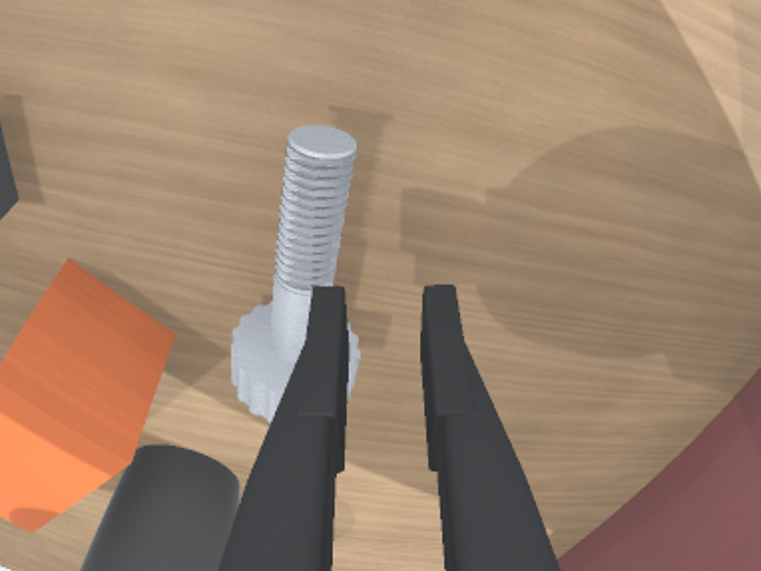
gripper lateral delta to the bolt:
left 0.02 meters
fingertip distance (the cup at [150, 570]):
0.15 meters
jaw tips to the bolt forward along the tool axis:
0.02 meters
